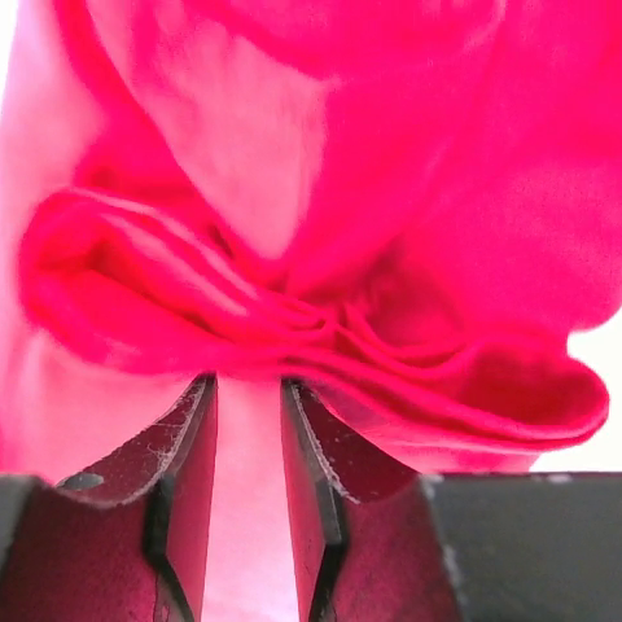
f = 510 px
(1) Please report the left/right offset of the red cloth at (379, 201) from the gripper. I need it in cm. Roughly is fine. Answer in JSON. Count right as positive.
Solution: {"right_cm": 3}
(2) The red cloth: how far in front of the fingers, along the direction the hand points, in cm? Roughly is fine. Answer in JSON.
Solution: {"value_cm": 3}
